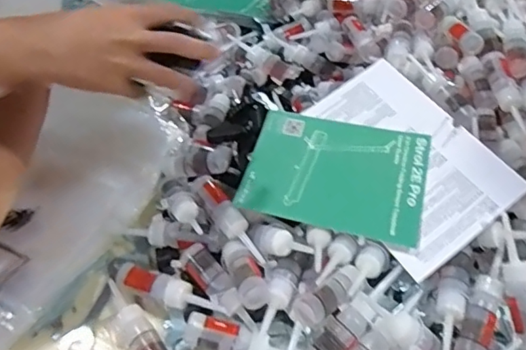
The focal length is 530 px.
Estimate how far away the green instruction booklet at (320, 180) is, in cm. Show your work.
Endpoints: (245, 168), (424, 196)
True size: about 18.0 cm
Size in pixels = sqrt((424 - 245)^2 + (196 - 168)^2) = 181 px
Distance = focal length * true size / size in pixels = 530 * 18.0 / 181 = 52.7 cm
